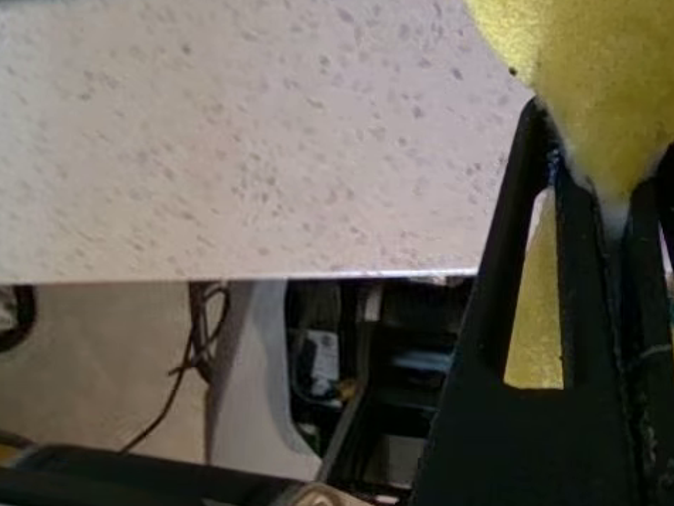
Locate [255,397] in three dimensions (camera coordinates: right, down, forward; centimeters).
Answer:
(-9.7, 18.0, 121.9)

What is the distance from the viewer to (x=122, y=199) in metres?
0.348

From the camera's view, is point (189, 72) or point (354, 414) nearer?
point (189, 72)

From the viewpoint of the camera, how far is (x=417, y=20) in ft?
0.928

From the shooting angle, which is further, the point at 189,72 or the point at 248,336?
the point at 248,336

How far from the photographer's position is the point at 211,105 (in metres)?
0.321

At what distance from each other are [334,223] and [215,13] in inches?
3.17

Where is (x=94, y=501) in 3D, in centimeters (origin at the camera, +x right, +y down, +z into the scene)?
(-10.7, 11.1, 45.6)

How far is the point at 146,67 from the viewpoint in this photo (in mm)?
326

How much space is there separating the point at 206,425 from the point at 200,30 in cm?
100.8

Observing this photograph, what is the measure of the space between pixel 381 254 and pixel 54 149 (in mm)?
127

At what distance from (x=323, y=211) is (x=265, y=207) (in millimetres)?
22

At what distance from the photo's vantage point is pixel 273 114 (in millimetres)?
313

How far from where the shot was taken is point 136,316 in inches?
58.69

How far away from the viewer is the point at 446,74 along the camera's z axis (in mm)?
285

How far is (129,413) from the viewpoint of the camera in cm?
153.8

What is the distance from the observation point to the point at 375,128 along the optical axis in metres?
0.301

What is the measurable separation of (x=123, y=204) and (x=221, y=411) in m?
0.927

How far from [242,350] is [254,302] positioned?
64 mm

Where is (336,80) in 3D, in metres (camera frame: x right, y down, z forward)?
(0.000, -0.057, 0.300)
